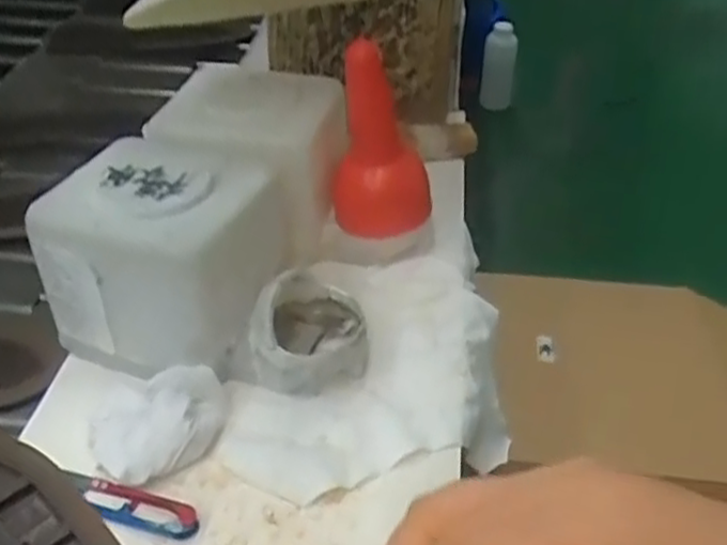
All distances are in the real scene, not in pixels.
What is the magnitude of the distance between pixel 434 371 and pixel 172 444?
16.6cm

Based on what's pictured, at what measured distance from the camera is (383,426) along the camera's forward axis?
1.493 feet

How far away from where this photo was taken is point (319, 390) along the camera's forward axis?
47.0 centimetres

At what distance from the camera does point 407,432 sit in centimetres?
45.2

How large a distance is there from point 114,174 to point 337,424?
199 millimetres

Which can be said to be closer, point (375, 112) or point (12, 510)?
point (12, 510)

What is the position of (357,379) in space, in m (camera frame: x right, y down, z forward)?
(-0.004, 0.068, 0.488)

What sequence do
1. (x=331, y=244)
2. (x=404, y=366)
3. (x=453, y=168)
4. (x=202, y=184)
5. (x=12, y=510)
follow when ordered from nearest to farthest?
(x=12, y=510)
(x=202, y=184)
(x=404, y=366)
(x=331, y=244)
(x=453, y=168)

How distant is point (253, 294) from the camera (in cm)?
48.2

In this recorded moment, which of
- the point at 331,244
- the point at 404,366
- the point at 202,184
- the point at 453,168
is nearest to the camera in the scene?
the point at 202,184

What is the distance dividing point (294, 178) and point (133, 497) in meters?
0.22

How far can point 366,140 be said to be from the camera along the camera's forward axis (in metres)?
0.52

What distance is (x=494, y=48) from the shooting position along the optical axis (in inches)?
66.59

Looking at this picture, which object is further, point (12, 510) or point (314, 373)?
point (314, 373)

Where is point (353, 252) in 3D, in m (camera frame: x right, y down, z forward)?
(-0.007, -0.014, 0.565)

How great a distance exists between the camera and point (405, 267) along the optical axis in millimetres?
550

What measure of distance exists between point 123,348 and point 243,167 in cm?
13.3

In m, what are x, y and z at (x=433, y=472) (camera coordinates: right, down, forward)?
(0.039, 0.112, 0.433)

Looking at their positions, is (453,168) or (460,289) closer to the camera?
(460,289)

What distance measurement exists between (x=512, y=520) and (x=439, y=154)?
0.50 m

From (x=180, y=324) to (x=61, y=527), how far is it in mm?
217

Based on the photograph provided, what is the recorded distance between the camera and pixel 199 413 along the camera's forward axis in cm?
44.7

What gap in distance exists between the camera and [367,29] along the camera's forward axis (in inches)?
25.32
